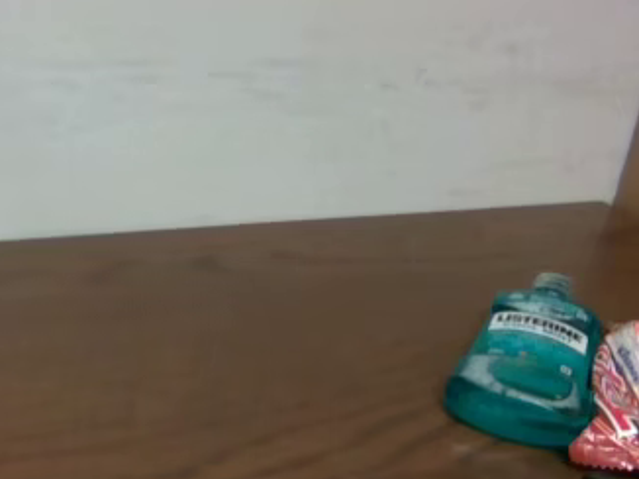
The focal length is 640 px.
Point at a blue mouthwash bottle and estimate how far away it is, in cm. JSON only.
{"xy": [520, 383], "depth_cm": 35.7}
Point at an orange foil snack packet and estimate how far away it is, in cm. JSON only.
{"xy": [624, 442], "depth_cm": 32.7}
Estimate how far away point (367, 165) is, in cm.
59.7
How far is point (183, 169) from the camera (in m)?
0.572
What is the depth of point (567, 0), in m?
0.547
